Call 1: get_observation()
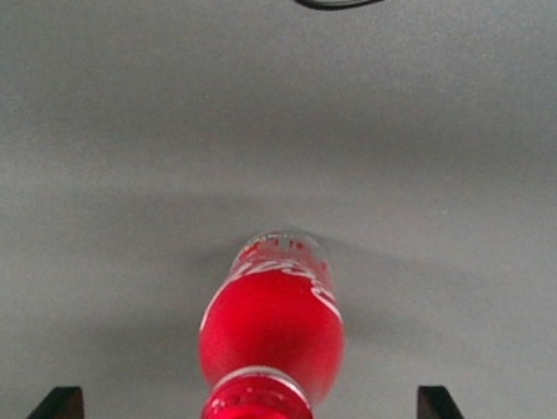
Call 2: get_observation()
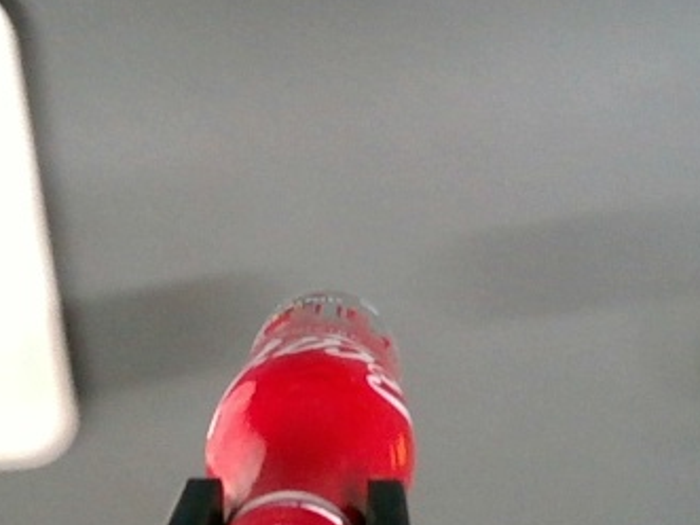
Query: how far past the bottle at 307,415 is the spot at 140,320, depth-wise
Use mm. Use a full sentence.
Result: The spot at 140,320 sits deeper in the scene than the bottle at 307,415, by 268 mm.
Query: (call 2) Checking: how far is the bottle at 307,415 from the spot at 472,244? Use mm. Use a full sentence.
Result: From the bottle at 307,415 to the spot at 472,244 it is 288 mm.
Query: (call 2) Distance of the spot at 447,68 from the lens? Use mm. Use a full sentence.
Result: The spot at 447,68 lies at roughly 426 mm from the camera.
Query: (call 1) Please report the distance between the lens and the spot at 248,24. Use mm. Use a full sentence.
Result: From where the picture was taken, the spot at 248,24 is about 292 mm away.
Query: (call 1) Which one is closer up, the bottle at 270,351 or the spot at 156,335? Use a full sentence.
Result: For the bottle at 270,351 versus the spot at 156,335, closer to the camera is the bottle at 270,351.
